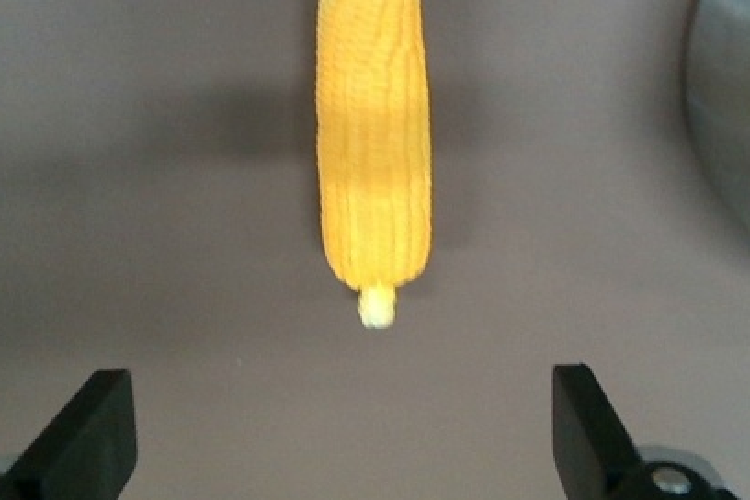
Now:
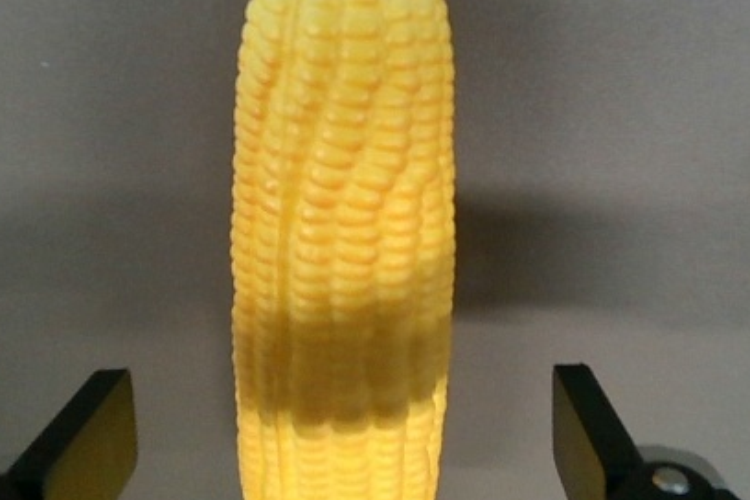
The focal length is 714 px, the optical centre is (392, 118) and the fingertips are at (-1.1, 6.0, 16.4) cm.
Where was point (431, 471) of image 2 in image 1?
[426, 220]
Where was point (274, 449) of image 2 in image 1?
[344, 202]
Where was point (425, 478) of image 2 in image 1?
[423, 223]
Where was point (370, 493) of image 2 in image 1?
[395, 222]
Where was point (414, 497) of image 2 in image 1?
[418, 233]
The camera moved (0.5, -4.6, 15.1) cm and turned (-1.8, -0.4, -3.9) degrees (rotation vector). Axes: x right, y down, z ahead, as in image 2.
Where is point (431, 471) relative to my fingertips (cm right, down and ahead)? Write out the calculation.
In image 1: (426, 220)
Lens distortion: small
With the camera's turn undone = (426, 220) rotated by (1.8, 0.4, 3.9) degrees = (425, 199)
Disparity in y = 199 - 471 = -272 px
Pixels from centre = 199 - 118 = 81 px
Depth = (focal length * move down - pixels from centre * move ahead) / disparity = (714 * (-4.6) - 81 * 15.1) / (-272) = (-3284.4 - 1223.1) / (-272) = -4507.5 / (-272) = 16.6 cm
Right of the camera = (x - centre x) * depth / focal length = (431 - 392) * 16.6 / 714 = 0.9 cm
Down from the camera = (y - centre y) * depth / focal length = (471 - 118) * 16.6 / 714 = 8.2 cm
Offset = (right, down, depth) - fingertips = (0.9, 8.2, 16.6) - (-1.1, 6.0, 16.4) = (2.0, 2.2, 0.2) cm
Between the fingers? no
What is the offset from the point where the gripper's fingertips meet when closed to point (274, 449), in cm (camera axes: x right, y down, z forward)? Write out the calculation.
In image 1: (344, 202)
Lens distortion: small
With the camera's turn undone = (344, 202) rotated by (1.8, 0.4, 3.9) degrees = (344, 176)
Disparity in y = 176 - 449 = -273 px
Pixels from centre = 176 - 118 = 58 px
Depth = (focal length * move down - pixels from centre * move ahead) / disparity = (714 * (-4.6) - 58 * 15.1) / (-273) = (-3284.4 - 875.8) / (-273) = -4160.2 / (-273) = 15.2 cm
Right of the camera = (x - centre x) * depth / focal length = (274 - 392) * 15.2 / 714 = -2.5 cm
Down from the camera = (y - centre y) * depth / focal length = (449 - 118) * 15.2 / 714 = 7.0 cm
Offset = (right, down, depth) - fingertips = (-2.5, 7.0, 15.2) - (-1.1, 6.0, 16.4) = (-1.4, 1.0, -1.2) cm
Between the fingers? yes
